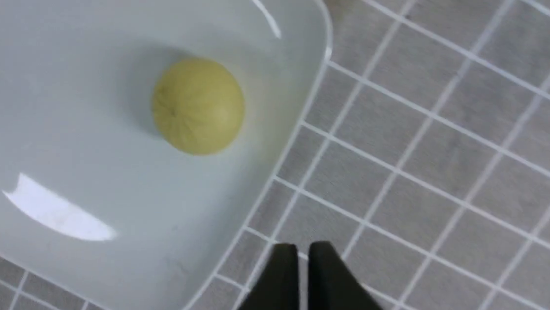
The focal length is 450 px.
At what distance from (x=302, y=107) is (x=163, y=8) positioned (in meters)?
0.105

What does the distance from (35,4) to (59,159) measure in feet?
0.326

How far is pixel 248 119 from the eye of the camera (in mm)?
286

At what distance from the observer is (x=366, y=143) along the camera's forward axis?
0.951 feet

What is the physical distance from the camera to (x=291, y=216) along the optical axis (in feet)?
0.997

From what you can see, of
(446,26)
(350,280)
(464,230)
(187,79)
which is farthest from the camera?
(464,230)

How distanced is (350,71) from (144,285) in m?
0.199

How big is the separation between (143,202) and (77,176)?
4.7 cm

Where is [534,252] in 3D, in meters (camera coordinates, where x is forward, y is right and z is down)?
(0.290, 0.170, 0.064)

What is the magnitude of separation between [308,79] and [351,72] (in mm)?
28

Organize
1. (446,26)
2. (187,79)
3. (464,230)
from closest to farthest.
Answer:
(187,79) < (446,26) < (464,230)

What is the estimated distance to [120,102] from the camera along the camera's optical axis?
28.9 cm

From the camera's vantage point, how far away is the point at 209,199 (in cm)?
29.5

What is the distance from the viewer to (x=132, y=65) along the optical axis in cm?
28.4

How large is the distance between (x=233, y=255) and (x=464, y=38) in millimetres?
205

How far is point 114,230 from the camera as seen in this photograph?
0.305 metres

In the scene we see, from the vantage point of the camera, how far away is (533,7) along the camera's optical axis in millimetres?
264

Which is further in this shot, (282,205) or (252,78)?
(282,205)

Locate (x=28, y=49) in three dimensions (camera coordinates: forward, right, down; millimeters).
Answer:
(292, -158, -68)

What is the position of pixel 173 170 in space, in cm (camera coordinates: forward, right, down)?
(29.3, -6.6, 1.0)

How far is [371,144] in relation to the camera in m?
0.290

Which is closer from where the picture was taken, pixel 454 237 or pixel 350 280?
pixel 350 280
